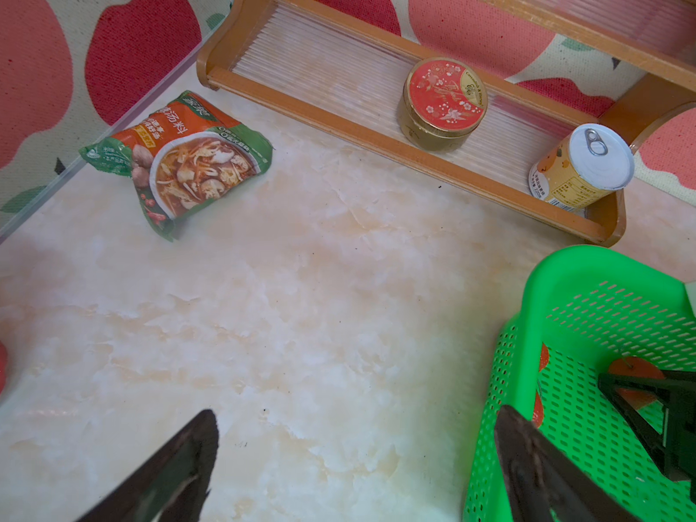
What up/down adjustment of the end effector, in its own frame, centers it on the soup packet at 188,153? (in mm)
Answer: up: 44
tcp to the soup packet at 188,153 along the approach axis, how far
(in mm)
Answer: 235
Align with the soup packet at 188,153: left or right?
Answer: left
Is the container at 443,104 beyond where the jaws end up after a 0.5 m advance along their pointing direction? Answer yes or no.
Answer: No
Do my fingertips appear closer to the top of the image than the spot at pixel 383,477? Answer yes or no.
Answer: Yes
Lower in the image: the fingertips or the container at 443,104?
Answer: The fingertips
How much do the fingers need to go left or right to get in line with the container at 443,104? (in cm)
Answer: right: 10.2
